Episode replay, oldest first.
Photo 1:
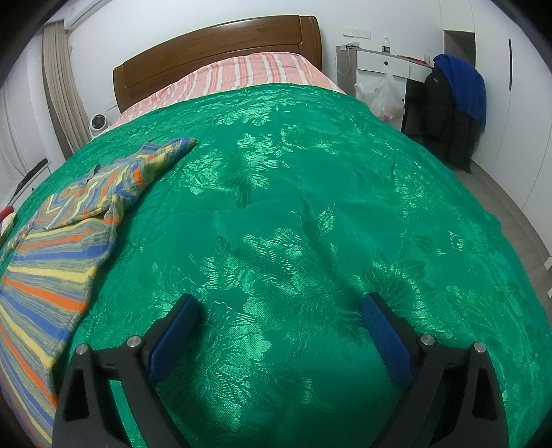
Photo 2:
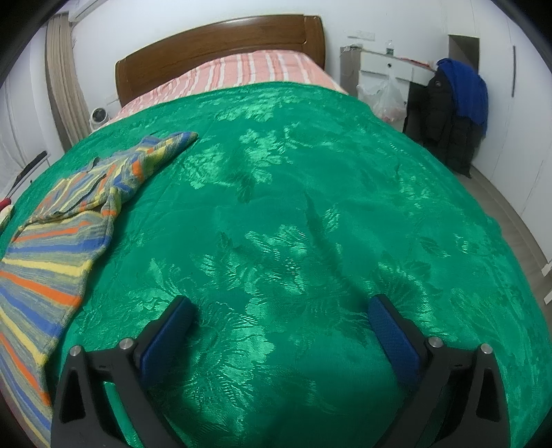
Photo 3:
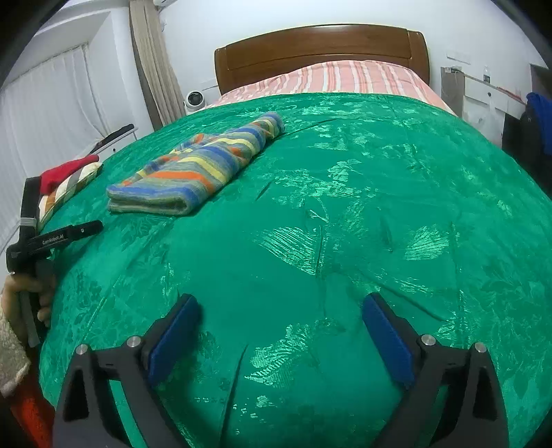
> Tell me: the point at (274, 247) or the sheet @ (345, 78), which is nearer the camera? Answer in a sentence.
The point at (274, 247) is closer.
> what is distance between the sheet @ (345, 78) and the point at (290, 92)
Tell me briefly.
Straight line: 38.6 cm.
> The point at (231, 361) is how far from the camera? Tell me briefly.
Estimated at 8.3 cm.
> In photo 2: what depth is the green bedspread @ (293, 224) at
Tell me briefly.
Somewhere near 15.2 cm.
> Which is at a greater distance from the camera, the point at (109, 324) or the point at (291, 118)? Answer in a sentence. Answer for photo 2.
The point at (291, 118) is the farther one.
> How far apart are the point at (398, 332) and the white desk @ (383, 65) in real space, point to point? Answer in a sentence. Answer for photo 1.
I'd say 172.5 cm.
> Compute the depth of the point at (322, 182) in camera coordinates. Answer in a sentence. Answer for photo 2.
I'd say 19.0 cm.
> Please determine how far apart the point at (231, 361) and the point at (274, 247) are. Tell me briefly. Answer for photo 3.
Around 7.4 cm.
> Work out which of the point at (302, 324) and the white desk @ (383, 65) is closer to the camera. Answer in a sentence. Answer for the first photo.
The point at (302, 324) is nearer the lens.
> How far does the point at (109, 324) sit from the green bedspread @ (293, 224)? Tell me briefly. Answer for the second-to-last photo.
approx 14.9 cm
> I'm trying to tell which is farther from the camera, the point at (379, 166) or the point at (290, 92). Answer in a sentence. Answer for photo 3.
The point at (290, 92) is further.
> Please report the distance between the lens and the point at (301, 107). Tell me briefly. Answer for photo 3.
54.0 cm, roughly.
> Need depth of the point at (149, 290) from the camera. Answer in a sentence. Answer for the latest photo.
The depth is 12.1 cm.
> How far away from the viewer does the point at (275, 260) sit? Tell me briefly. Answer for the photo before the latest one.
Roughly 13.1 cm.
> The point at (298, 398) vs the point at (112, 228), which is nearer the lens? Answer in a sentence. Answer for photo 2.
The closer one is the point at (298, 398).
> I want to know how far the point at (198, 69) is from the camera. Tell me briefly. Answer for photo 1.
Looks like 117.5 cm.
